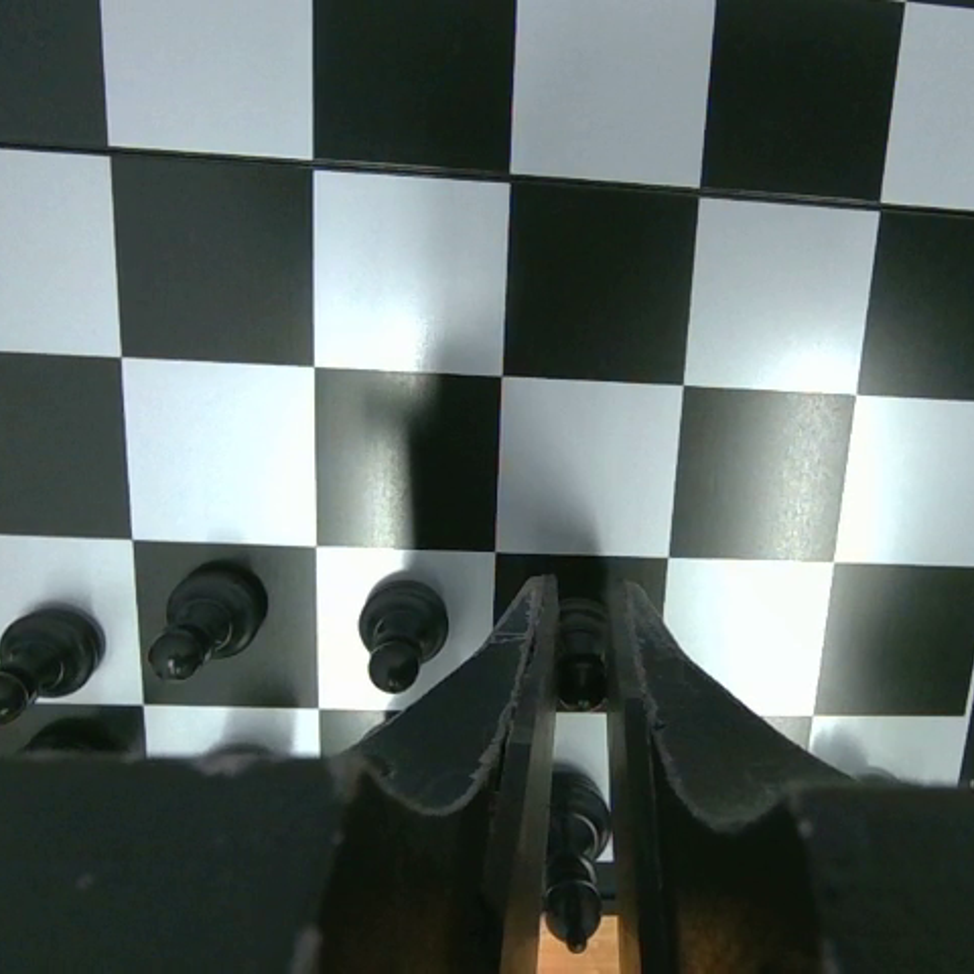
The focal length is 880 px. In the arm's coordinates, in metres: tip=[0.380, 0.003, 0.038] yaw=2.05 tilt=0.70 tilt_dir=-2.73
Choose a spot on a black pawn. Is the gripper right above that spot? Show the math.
Black pawn: at (51, 640)
Where the gripper would land: (578, 579)
Offset right in the image ≈ -0.090 m
Offset up in the image ≈ -0.009 m
Image right, in the arm's axes = (cos(yaw), sin(yaw)) = (cos(2.05), sin(2.05)) = (-0.461, 0.887)
Image up, in the arm's axes = (-sin(yaw), cos(yaw)) = (-0.887, -0.461)
Move = offset right × image right + offset up × image up = -0.090 × (-0.461, 0.887) + (-0.009) × (-0.887, -0.461) = (0.049, -0.076) m
Target = tip + move = (0.380, 0.003) + (0.049, -0.076) = (0.429, -0.073) m
Length of the move = √(0.049² + (-0.076)²) = 0.090 m
Lined up (within 0.02 m)? 0.090 ≥ 0.02, so no
